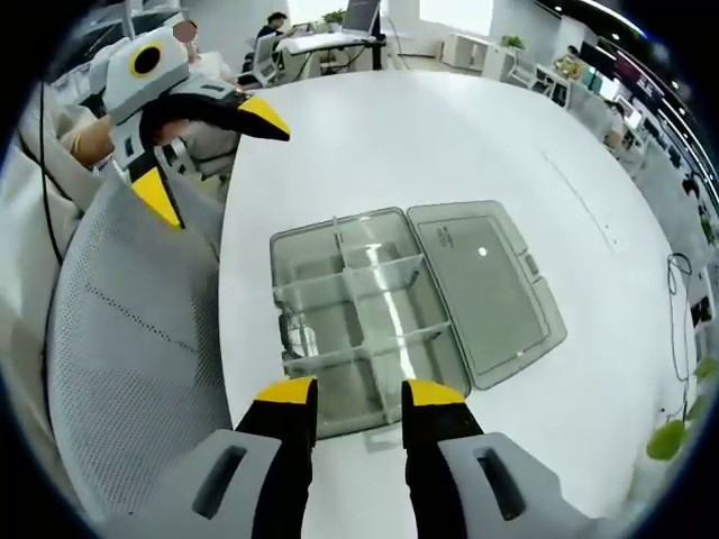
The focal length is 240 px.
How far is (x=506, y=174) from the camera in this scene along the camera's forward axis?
288mm

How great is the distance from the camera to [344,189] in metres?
0.276

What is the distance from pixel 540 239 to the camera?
0.768 ft

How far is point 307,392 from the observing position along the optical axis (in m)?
0.090

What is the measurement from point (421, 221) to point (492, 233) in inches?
2.97

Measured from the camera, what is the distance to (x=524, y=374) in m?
0.170

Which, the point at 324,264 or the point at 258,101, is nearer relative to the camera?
the point at 258,101

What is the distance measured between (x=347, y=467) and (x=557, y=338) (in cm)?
21.2

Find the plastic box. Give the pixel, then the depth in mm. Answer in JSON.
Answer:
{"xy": [278, 271], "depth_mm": 183}

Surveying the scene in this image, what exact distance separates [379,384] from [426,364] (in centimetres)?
4.2

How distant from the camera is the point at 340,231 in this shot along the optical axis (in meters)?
0.206

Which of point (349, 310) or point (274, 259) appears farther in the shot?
point (349, 310)

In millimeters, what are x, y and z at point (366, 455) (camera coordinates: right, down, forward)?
(5, 145, 151)

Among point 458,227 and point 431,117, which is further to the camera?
point 431,117

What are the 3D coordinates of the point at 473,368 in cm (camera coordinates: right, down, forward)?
(8.1, 6.7, 14.7)

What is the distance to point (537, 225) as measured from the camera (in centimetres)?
24.4

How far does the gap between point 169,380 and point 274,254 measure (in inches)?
6.44

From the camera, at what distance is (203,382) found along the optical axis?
193 millimetres
